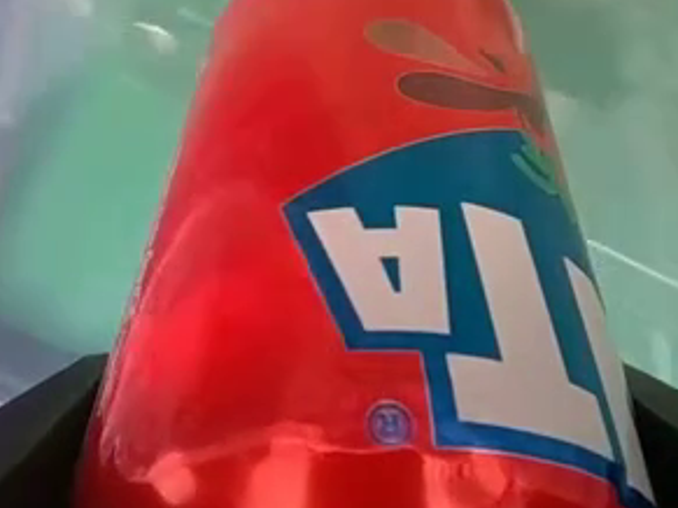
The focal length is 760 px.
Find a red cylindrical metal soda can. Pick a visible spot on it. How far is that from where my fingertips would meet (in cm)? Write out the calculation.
Where the fingertips would meet: at (346, 389), depth ≈ 11.0 cm
Red cylindrical metal soda can: at (366, 497), depth ≈ 6.1 cm
Ahead = object depth - fingertip depth = 6.1 - 11.0 = -4.9 cm
Right of the fingertips ≈ -0.3 cm
Down from the fingertips ≈ 0.1 cm
Straight-line distance = √(ahead² + right² + down²) = √((-4.9)² + (-0.3)² + 0.1²) = 4.9 cm
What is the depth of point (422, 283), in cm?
7.3
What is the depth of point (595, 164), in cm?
18.0
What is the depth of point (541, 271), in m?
0.08
